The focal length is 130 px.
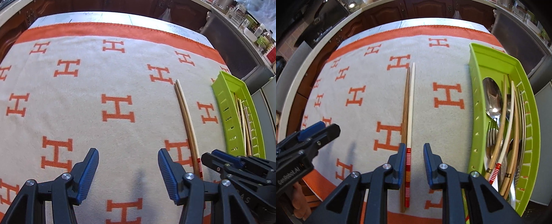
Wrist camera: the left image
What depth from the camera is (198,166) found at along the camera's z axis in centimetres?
17.6

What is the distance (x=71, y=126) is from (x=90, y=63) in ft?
0.401

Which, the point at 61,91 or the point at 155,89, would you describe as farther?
the point at 155,89

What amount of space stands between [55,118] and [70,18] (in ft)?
1.095

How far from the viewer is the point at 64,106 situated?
171 mm

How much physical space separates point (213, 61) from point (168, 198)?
388mm

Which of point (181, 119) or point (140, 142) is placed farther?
point (181, 119)

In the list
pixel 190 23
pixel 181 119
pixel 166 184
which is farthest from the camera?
pixel 190 23

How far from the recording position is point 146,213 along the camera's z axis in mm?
135

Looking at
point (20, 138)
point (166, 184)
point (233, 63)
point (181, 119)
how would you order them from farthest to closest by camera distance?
1. point (233, 63)
2. point (181, 119)
3. point (20, 138)
4. point (166, 184)

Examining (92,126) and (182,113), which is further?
(182,113)

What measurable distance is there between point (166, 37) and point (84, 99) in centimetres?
27.9

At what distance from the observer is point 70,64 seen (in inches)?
8.08

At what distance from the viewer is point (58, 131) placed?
0.154m

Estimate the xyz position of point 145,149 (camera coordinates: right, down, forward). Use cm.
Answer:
(1.0, 5.2, 17.4)

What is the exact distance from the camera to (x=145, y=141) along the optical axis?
0.180m

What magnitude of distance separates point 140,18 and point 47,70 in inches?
13.37

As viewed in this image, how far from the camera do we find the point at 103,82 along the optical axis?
0.205 meters

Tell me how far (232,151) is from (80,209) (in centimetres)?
26.6

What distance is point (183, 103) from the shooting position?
0.726 feet

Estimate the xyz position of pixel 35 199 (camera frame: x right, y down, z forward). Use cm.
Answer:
(-5.8, 5.1, 4.4)

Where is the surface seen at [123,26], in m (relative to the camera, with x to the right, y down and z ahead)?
(-0.034, -0.231, 0.298)

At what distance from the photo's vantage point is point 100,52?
23.5 cm
